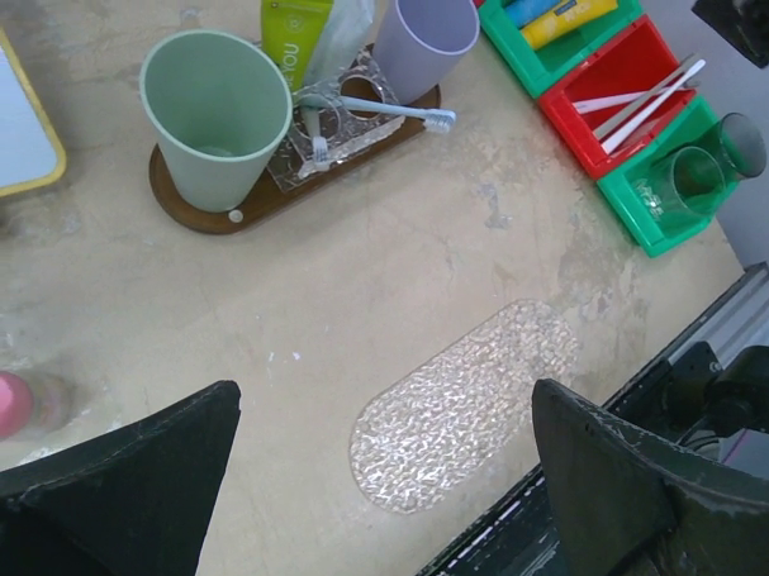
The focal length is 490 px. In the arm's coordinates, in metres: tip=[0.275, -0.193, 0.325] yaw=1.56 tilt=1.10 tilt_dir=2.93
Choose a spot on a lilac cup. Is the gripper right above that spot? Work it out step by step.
Lilac cup: pixel (403, 47)
Going straight down, the gripper lands at: (265, 413)
Gap right in the image: about 0.076 m
Gap up in the image: about 0.297 m
Image right, in the arm's axes = (cos(yaw), sin(yaw)) = (cos(1.56), sin(1.56)) = (0.011, 1.000)
Image up, in the arm's axes = (-sin(yaw), cos(yaw)) = (-1.000, 0.011)
Move = gap right * image right + gap up * image up = 0.076 * (0.011, 1.000) + 0.297 * (-1.000, 0.011) = (-0.296, 0.079) m
New position = tip + move = (0.275, -0.193) + (-0.296, 0.079) = (-0.021, -0.114) m
Distance to move = sqrt((-0.296)^2 + 0.079^2) = 0.306 m
Lined up (within 0.02 m)? 0.306 >= 0.02, so no
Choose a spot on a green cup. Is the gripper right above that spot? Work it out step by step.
Green cup: pixel (216, 95)
Going straight down, the gripper lands at: (265, 413)
Gap right in the image: about -0.063 m
Gap up in the image: about 0.221 m
Image right, in the arm's axes = (cos(yaw), sin(yaw)) = (cos(1.56), sin(1.56)) = (0.011, 1.000)
Image up, in the arm's axes = (-sin(yaw), cos(yaw)) = (-1.000, 0.011)
Move = gap right * image right + gap up * image up = -0.063 * (0.011, 1.000) + 0.221 * (-1.000, 0.011) = (-0.222, -0.061) m
New position = tip + move = (0.275, -0.193) + (-0.222, -0.061) = (0.053, -0.254) m
Distance to move = sqrt((-0.222)^2 + (-0.061)^2) = 0.230 m
Lined up (within 0.02 m)? 0.230 >= 0.02, so no
